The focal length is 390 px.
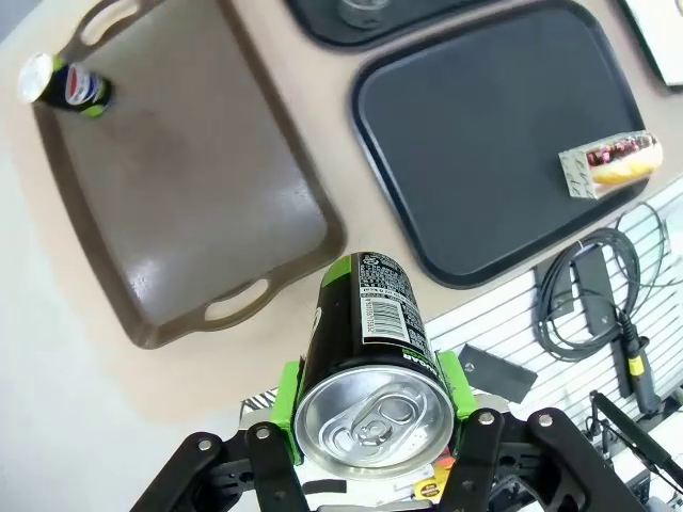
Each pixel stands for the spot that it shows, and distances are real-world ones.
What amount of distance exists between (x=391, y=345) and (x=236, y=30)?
378 millimetres

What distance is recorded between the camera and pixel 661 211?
0.54 m

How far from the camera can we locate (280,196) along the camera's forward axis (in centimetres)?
39.2

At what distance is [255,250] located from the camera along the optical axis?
0.41 m

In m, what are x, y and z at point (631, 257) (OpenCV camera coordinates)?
(0.515, -0.007, 0.552)

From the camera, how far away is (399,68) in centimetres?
36.4

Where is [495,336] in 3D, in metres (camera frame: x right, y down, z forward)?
(0.250, 0.121, 0.585)

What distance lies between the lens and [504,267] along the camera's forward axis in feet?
1.32

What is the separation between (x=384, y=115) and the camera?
37.5 centimetres

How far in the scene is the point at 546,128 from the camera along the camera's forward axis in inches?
14.64

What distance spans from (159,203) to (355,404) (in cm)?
35.8

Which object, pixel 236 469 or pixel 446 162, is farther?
pixel 446 162

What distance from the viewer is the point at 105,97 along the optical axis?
1.156 feet

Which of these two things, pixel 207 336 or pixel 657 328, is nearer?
pixel 207 336

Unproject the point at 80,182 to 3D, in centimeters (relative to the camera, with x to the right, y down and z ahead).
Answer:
(-31.9, -9.6, 39.1)

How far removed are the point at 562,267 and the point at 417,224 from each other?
0.31 metres

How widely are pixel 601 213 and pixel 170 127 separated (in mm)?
503

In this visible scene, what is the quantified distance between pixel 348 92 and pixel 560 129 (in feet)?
0.79

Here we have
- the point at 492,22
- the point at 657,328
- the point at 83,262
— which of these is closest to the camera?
the point at 492,22

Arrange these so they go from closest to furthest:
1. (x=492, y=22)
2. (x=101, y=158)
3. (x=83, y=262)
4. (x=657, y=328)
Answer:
(x=492, y=22) < (x=101, y=158) < (x=83, y=262) < (x=657, y=328)

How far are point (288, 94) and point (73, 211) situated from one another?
288mm

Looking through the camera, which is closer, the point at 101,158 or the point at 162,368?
the point at 101,158

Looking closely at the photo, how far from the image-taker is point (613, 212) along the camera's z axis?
0.38m
